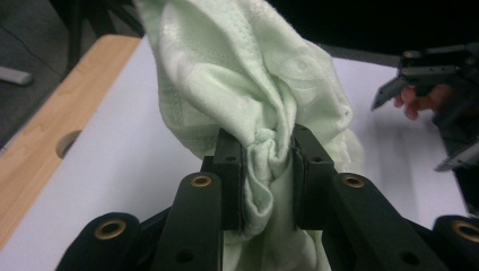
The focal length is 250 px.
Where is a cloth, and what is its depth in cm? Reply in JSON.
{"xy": [249, 113], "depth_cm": 9.7}
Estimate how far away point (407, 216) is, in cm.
29.0
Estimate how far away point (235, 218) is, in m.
0.08
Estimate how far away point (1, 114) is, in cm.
109.2
